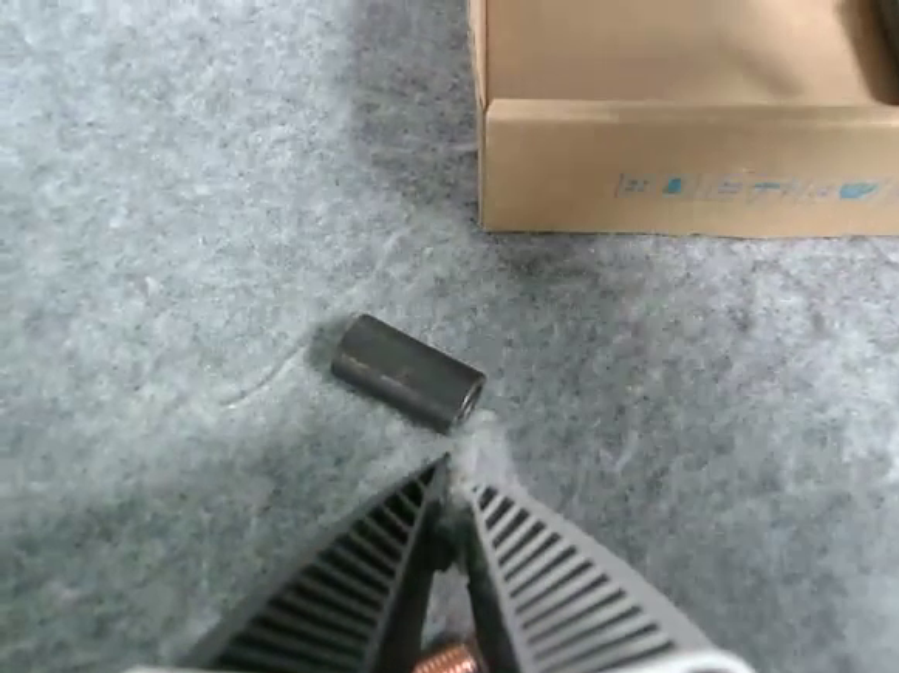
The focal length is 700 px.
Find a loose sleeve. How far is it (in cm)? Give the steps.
Position in the image: (410, 373)
Opposite edges: (339, 340), (471, 408)
Apparent size = sqrt((471 - 339)^2 + (408 - 340)^2) = 148 px
Real size ≈ 3.5 cm
Depth = focal length * real size / apparent size = 700 * 3.5 / 148 = 16.6 cm
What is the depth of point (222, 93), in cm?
19.9
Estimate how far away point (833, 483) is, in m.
0.169
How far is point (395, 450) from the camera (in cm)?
17.0
